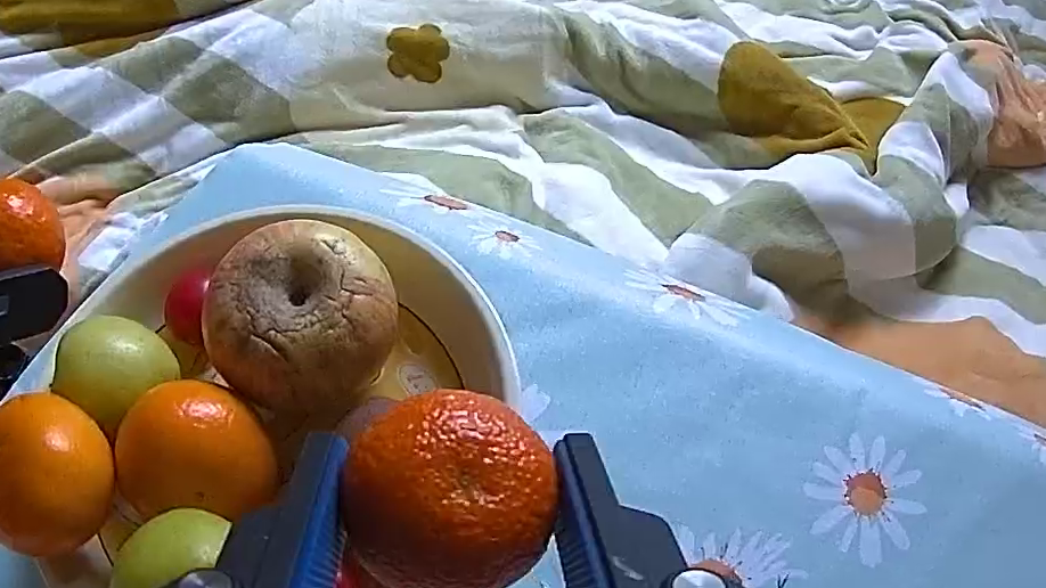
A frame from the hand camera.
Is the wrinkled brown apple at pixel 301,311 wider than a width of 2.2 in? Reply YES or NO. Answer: YES
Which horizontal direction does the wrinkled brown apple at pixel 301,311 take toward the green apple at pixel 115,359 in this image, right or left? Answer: left
